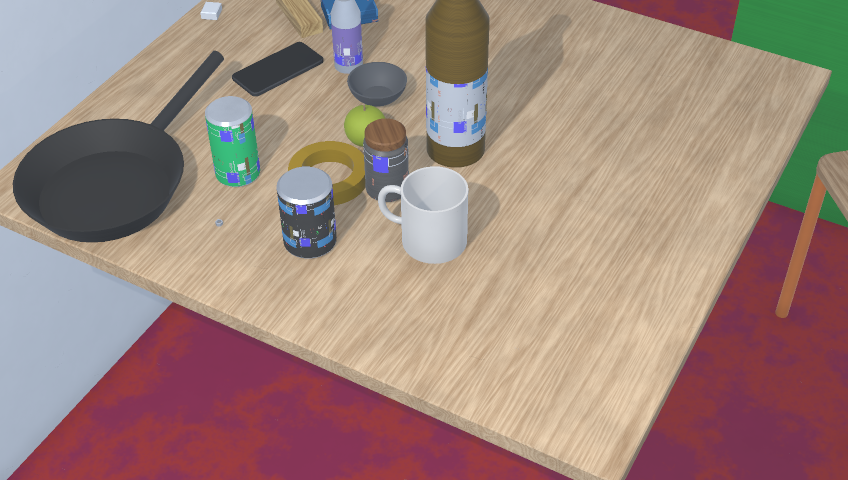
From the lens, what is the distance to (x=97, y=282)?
8.262ft

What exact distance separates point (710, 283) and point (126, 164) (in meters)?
0.86

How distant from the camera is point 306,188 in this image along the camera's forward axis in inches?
63.23

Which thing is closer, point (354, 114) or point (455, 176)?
point (455, 176)

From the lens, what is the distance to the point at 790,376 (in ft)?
8.68

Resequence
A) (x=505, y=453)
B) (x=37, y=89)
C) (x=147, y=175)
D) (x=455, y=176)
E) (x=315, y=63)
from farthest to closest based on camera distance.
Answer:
(x=505, y=453) → (x=37, y=89) → (x=315, y=63) → (x=147, y=175) → (x=455, y=176)

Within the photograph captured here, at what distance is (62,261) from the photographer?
94.02 inches

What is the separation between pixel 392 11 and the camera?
2081 mm

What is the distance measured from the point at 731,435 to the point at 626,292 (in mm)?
1045

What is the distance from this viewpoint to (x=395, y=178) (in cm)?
170.9

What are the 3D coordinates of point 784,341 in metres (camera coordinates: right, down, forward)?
(0.805, 0.227, 2.714)

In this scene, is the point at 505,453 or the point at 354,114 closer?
the point at 354,114

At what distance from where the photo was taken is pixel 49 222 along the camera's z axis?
1716 mm

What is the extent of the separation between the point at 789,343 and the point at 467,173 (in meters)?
1.23

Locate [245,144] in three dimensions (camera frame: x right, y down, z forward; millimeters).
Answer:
(-252, -135, 1719)

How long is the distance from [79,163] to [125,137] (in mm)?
77

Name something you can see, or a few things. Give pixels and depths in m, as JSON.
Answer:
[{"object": "can", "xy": [307, 212], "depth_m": 1.601}, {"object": "phone", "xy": [277, 69], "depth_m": 1.955}]

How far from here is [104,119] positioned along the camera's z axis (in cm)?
181.2
